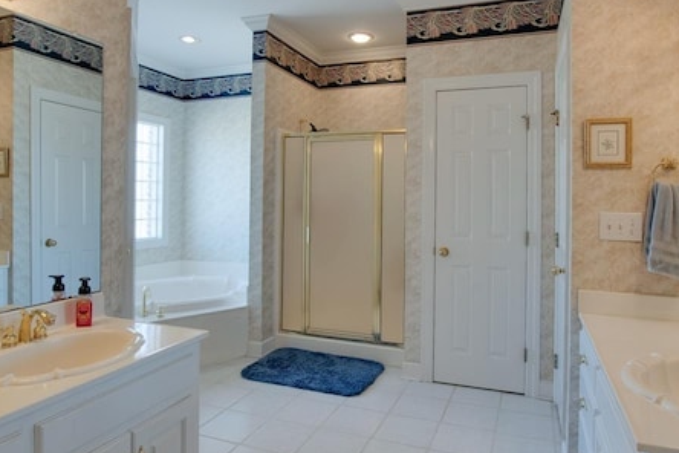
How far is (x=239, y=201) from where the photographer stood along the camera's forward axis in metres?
4.69

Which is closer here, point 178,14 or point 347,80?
point 178,14

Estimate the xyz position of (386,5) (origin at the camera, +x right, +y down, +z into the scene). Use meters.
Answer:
(0.35, -1.62, 3.11)

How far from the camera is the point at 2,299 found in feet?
5.26

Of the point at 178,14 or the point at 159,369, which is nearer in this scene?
the point at 159,369

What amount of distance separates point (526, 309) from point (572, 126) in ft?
4.51

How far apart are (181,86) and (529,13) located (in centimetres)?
363

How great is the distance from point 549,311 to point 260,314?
7.08 ft

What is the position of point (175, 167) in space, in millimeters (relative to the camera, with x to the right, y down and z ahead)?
(-1772, -650, 4834)

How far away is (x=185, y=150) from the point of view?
4.90m

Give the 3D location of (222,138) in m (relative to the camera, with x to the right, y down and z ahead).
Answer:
(-1.24, -0.95, 4.72)

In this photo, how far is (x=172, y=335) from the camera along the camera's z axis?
5.28 feet

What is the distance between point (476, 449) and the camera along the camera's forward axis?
7.49ft

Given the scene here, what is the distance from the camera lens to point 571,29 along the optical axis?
6.17ft

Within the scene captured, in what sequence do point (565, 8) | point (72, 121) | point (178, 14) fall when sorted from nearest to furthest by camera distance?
point (72, 121)
point (565, 8)
point (178, 14)

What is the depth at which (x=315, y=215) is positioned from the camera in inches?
144

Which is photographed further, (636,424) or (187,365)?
(187,365)

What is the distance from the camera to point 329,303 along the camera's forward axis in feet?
11.9

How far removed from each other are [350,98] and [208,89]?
169cm

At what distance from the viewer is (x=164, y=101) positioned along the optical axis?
4.68m

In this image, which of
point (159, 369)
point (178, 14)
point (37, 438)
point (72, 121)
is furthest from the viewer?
point (178, 14)

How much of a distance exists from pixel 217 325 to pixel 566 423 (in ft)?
8.16

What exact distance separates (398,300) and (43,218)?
2.39 metres
